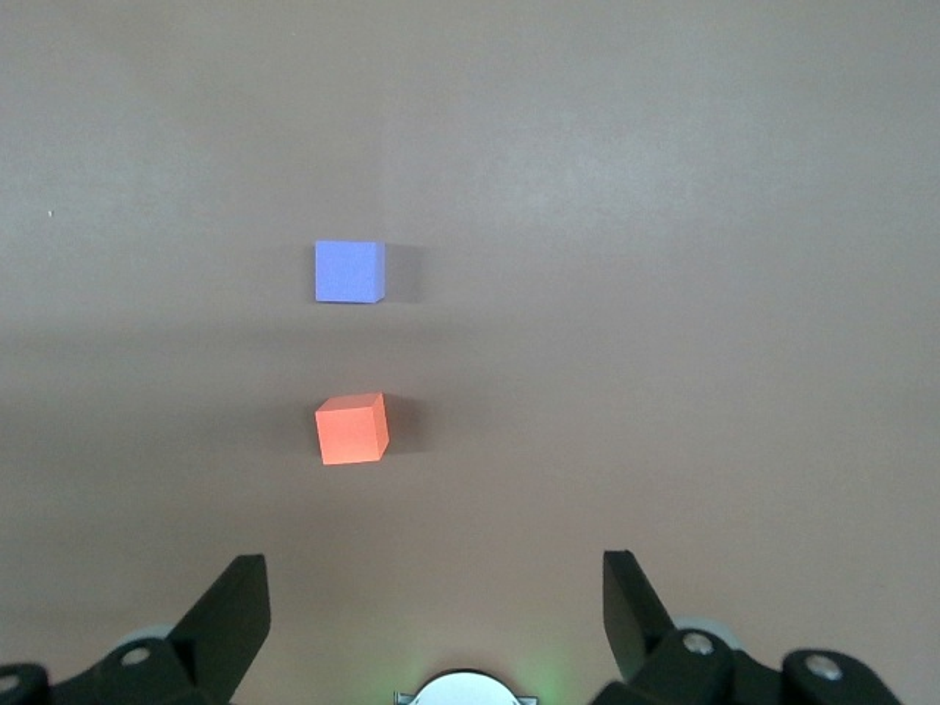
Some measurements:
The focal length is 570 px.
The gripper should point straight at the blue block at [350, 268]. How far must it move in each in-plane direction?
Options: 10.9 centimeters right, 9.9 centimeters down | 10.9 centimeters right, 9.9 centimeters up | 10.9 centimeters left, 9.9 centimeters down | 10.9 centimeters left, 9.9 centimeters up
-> 10.9 centimeters left, 9.9 centimeters up
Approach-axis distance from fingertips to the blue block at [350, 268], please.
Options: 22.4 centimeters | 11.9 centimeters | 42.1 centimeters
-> 42.1 centimeters
